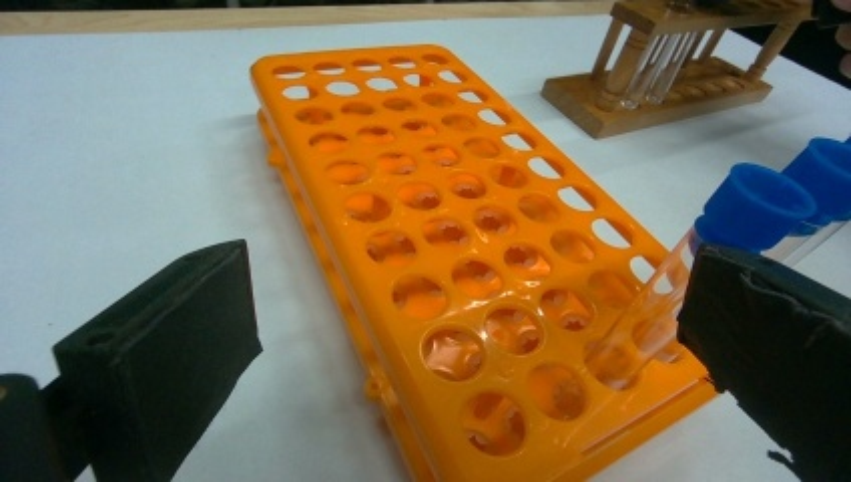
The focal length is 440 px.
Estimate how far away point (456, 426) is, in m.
0.116
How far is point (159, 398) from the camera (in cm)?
6.1
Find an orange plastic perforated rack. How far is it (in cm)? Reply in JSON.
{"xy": [486, 258], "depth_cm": 16.0}
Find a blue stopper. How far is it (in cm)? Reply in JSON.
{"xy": [761, 205], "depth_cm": 8.5}
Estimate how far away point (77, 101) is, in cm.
26.6
